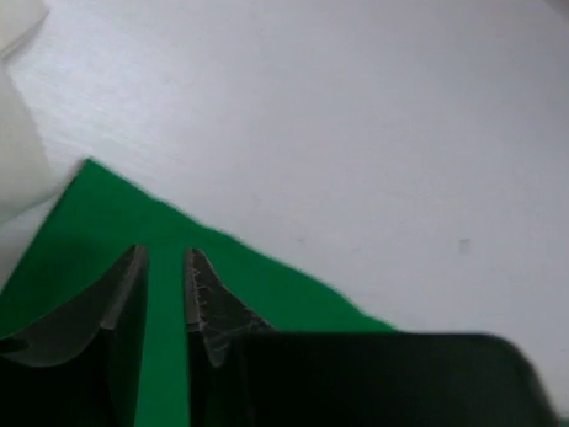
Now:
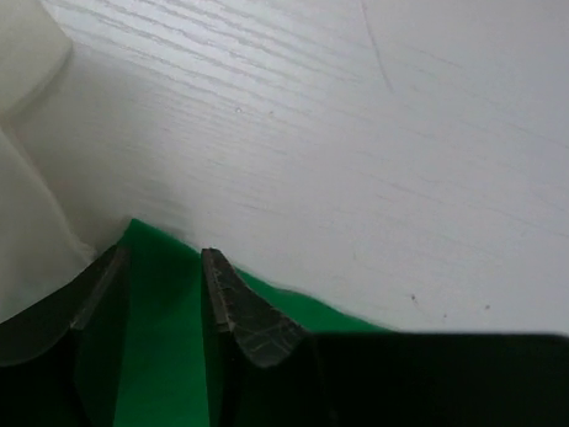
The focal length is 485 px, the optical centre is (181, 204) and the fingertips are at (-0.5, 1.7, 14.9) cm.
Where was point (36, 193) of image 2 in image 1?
[19, 118]
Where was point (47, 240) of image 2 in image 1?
[24, 162]
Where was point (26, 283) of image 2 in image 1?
[6, 196]
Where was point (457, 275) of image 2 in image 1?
[331, 223]
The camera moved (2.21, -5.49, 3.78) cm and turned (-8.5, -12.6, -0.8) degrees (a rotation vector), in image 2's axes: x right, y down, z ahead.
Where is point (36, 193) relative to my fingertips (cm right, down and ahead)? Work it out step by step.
In image 1: (19, 118)
Lens distortion: small
Without the rotation = (19, 118) rotated by (8.5, 12.6, 0.8) degrees = (129, 45)
Disparity in y = 45 − 193 = -148 px
Pixels from centre = 45 − 204 = -159 px
Depth = (focal length × move down − pixels from centre × move ahead) ÷ disparity = (485 × (-5.49) − (-159) × 3.78) ÷ (-148) = (-2662.65 − (-601.02)) ÷ (-148) = -2061.63 ÷ (-148) = 13.9 cm
Right of the camera = (x − centre x) × depth ÷ focal length = (36 − 181) × 13.9 ÷ 485 = -4.2 cm
Down from the camera = (y − centre y) × depth ÷ focal length = (193 − 204) × 13.9 ÷ 485 = -0.3 cm
From the fingertips = (right, down, depth) − fingertips = (-4.2, -0.3, 13.9) − (-0.5, 1.7, 14.9) = (-3.7, -2.0, -1.0) cm
Between the fingers? no
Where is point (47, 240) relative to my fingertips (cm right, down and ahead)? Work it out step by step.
In image 1: (24, 162)
Lens distortion: small
Without the rotation = (24, 162) rotated by (8.5, 12.6, 0.8) degrees = (135, 90)
Disparity in y = 90 − 240 = -150 px
Pixels from centre = 90 − 204 = -114 px
Depth = (focal length × move down − pixels from centre × move ahead) ÷ disparity = (485 × (-5.49) − (-114) × 3.78) ÷ (-150) = (-2662.65 − (-430.92)) ÷ (-150) = -2231.73 ÷ (-150) = 14.9 cm
Right of the camera = (x − centre x) × depth ÷ focal length = (47 − 181) × 14.9 ÷ 485 = -4.1 cm
Down from the camera = (y − centre y) × depth ÷ focal length = (240 − 204) × 14.9 ÷ 485 = 1.1 cm
From the fingertips = (right, down, depth) − fingertips = (-4.1, 1.1, 14.9) − (-0.5, 1.7, 14.9) = (-3.6, -0.6, 0.0) cm
Between the fingers? maybe
